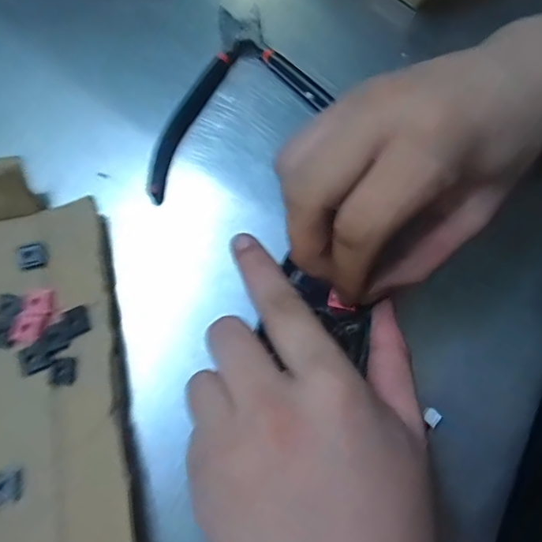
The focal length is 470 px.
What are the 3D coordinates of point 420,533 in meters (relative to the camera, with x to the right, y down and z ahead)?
(0.051, 0.089, 0.169)

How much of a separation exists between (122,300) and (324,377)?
0.14 m

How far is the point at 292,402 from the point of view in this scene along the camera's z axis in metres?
0.17

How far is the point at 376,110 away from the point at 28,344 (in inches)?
7.84

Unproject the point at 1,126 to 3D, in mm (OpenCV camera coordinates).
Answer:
(-171, -92, 291)

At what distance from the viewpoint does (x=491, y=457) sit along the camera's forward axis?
25.8 cm

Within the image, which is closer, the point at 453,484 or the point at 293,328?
the point at 293,328

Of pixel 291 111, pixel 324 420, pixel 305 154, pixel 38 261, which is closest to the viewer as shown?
pixel 324 420

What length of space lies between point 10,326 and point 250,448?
0.15 metres

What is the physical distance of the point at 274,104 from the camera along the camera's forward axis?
29.3cm

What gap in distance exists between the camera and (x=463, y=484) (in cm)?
25.5

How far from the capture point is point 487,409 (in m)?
0.27

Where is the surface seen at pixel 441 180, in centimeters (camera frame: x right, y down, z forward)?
(6.2, -3.3, 17.2)

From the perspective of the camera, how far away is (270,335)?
19.9 cm

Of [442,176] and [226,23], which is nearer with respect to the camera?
[442,176]

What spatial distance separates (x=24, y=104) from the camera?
297 millimetres

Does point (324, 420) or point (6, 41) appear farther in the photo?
point (6, 41)

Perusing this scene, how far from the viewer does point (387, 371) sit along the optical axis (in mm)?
207

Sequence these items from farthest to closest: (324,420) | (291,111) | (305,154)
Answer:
(291,111) > (305,154) > (324,420)

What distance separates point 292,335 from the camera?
0.633 feet

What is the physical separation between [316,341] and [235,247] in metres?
0.07

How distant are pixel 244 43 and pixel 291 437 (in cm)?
24.0

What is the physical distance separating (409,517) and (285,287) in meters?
0.10
